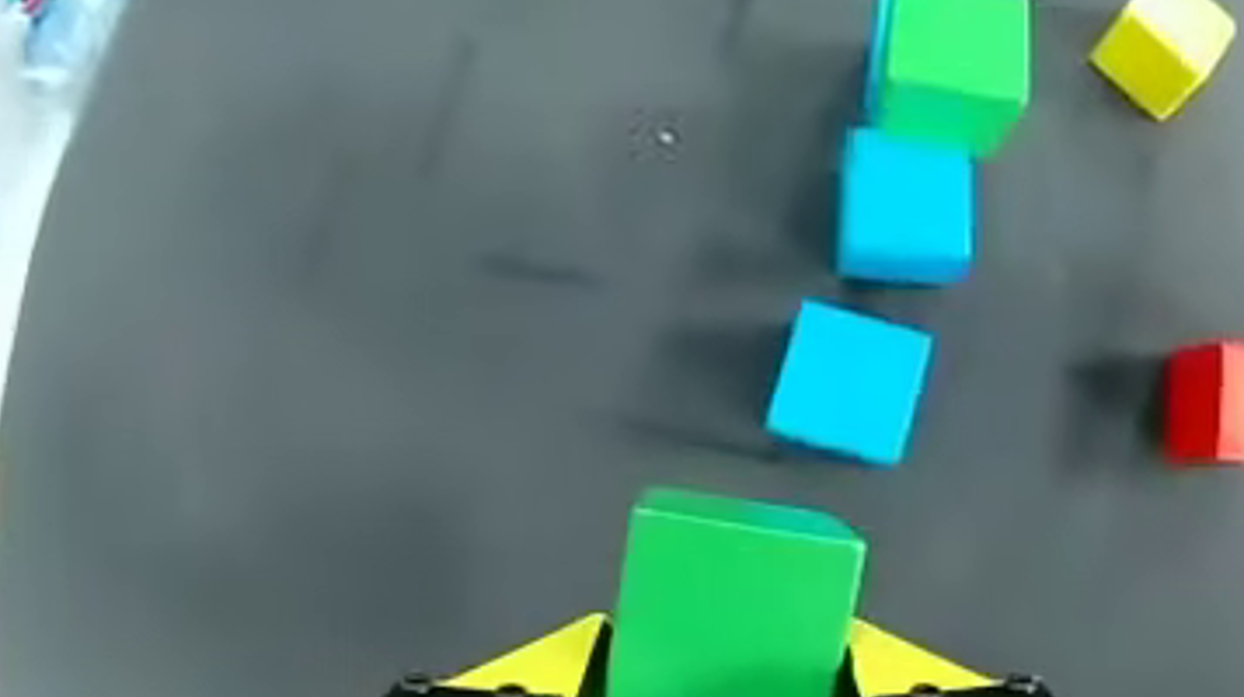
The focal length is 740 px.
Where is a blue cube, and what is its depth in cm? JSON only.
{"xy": [858, 367], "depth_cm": 15.8}
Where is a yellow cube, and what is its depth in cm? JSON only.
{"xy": [1165, 36], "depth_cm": 16.3}
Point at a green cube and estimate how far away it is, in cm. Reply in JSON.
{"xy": [733, 611], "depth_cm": 8.8}
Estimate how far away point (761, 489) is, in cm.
18.5
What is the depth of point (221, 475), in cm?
19.8
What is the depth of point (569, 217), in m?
0.20
